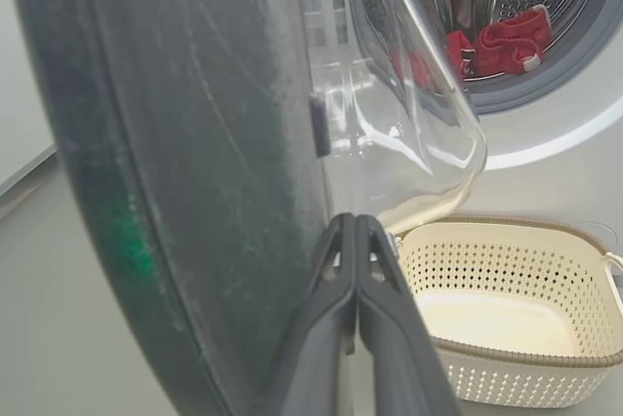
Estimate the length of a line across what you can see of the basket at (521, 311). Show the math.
Real span ≈ 21.9 cm
Edges: (521, 220), (521, 406)
Span in the image = 406 - 220 = 186 px
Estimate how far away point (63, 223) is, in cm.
82.8
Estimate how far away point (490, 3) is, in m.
0.703
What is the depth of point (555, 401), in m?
0.424
